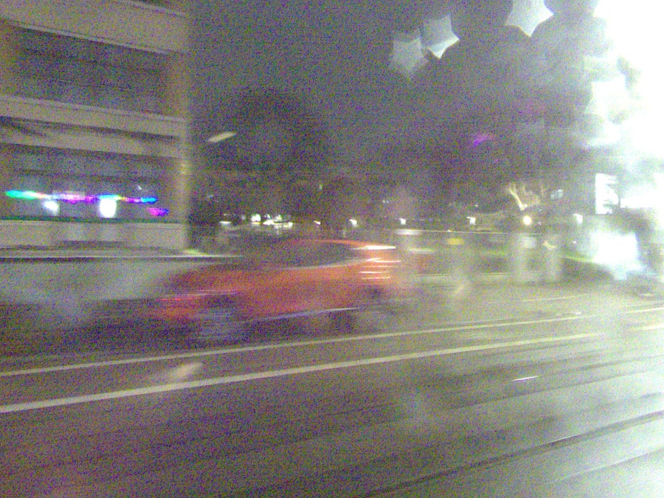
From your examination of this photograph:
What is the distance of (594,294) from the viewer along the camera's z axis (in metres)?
14.7

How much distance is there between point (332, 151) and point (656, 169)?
111 ft

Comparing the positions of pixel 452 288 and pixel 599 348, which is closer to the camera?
pixel 599 348

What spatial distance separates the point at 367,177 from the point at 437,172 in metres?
8.99

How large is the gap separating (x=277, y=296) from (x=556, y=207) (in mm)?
19927

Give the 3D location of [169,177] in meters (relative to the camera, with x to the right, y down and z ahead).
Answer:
(-6.63, -2.84, 21.31)

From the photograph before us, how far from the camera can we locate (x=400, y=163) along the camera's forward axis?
1360 inches

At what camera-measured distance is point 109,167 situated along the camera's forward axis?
67.9ft

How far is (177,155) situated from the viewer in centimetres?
2139

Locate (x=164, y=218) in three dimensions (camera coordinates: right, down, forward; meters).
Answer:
(-6.79, -1.18, 21.20)

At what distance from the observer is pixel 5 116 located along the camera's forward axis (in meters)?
18.6

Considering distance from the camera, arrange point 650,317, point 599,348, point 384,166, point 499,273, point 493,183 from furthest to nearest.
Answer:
point 384,166, point 493,183, point 499,273, point 650,317, point 599,348

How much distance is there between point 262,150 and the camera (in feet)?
133

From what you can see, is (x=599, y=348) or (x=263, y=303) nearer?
(x=599, y=348)

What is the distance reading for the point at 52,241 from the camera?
1950cm

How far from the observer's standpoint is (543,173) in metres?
21.8

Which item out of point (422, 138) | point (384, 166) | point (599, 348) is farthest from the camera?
point (384, 166)

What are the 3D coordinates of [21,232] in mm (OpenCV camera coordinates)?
(-11096, -581, 18974)

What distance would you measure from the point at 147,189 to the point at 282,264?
590 inches

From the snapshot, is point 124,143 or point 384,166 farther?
point 384,166

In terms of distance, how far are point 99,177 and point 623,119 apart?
18614 mm

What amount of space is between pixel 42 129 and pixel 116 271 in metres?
10.1

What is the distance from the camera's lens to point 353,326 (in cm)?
929
